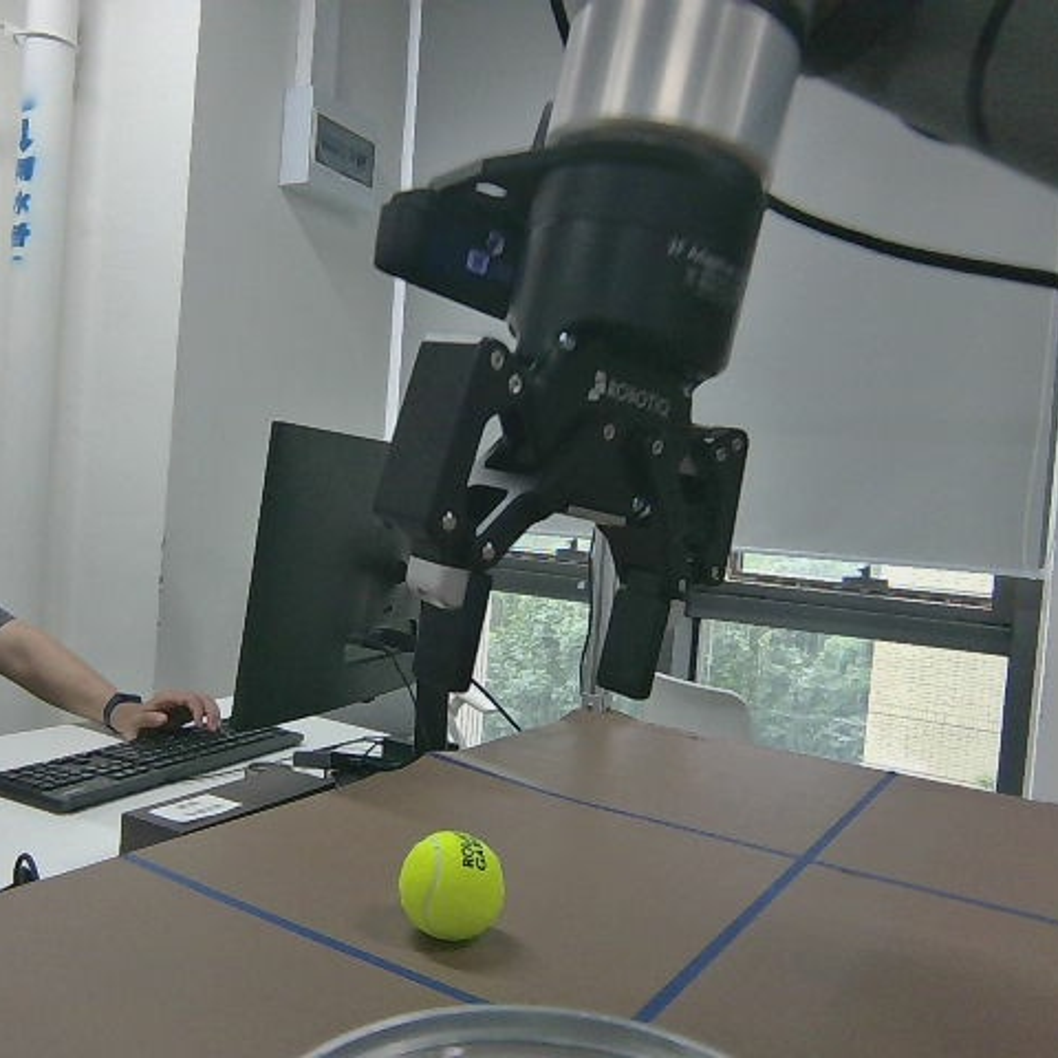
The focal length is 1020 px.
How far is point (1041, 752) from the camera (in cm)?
220.6
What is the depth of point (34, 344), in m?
2.408
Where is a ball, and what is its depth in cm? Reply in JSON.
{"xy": [450, 871], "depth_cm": 65.3}
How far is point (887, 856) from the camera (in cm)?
90.2
